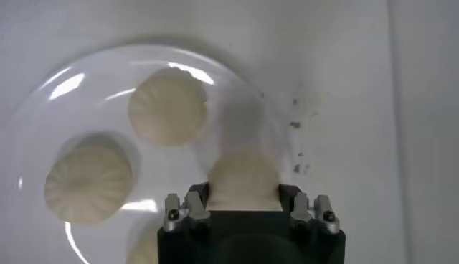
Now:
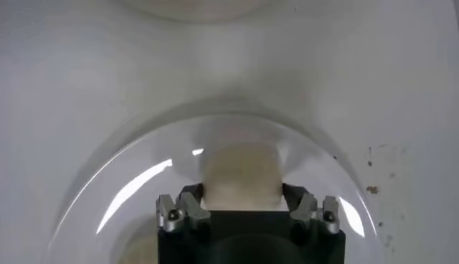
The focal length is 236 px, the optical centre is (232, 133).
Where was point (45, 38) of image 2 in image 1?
out of view
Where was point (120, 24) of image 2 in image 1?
out of view
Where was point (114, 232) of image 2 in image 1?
[56, 153]
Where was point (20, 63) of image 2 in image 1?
out of view
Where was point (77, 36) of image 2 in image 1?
out of view
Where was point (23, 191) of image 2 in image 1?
out of view
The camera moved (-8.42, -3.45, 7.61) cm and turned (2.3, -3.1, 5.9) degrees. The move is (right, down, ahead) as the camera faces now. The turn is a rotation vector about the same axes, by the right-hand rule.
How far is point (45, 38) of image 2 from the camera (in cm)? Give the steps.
In image 1: out of view, so can't triangulate
Estimated depth ≈ 23.7 cm
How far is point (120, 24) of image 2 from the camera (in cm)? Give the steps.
In image 1: out of view, so can't triangulate
Estimated depth ≈ 24.7 cm
